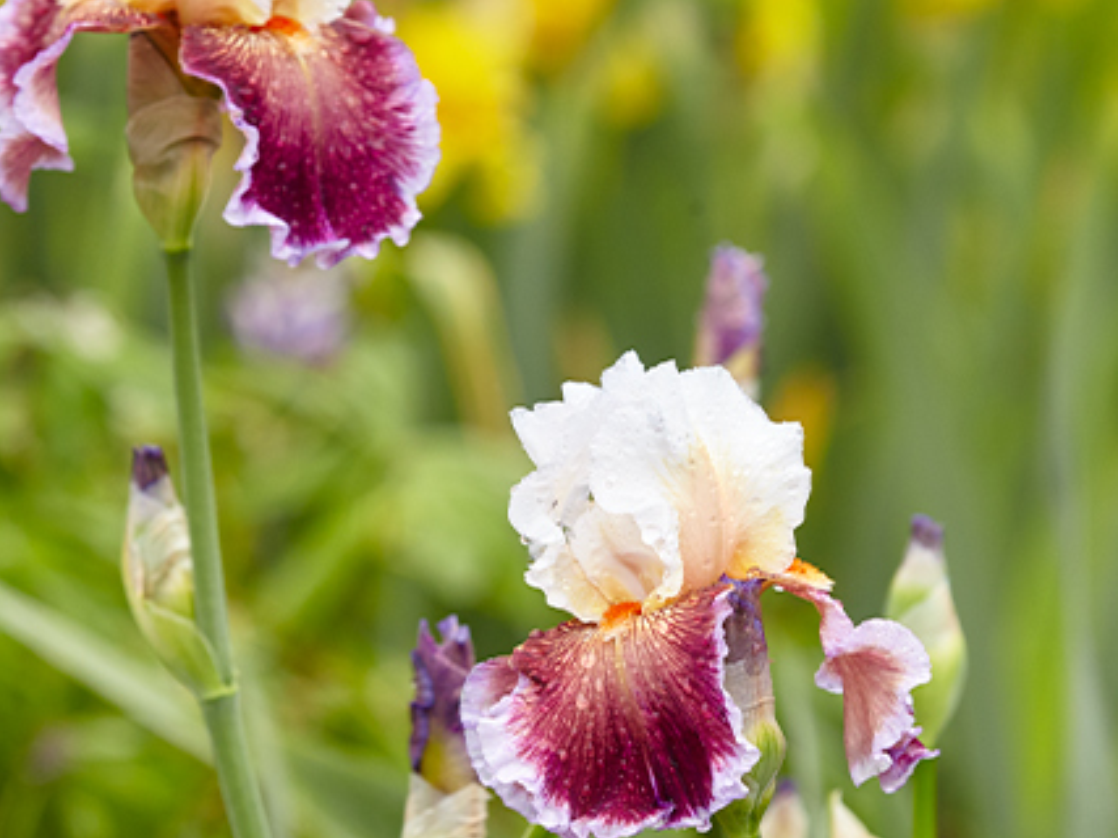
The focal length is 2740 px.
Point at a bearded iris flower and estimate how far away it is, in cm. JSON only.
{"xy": [226, 17], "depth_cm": 74.1}
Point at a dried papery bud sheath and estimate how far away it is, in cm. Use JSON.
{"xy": [443, 797], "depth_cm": 78.0}
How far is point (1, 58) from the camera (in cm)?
74.2
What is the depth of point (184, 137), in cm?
73.9
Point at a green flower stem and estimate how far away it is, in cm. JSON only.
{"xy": [236, 739], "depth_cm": 75.1}
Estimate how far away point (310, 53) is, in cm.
74.0
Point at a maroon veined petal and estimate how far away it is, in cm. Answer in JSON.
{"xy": [613, 724], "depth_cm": 65.6}
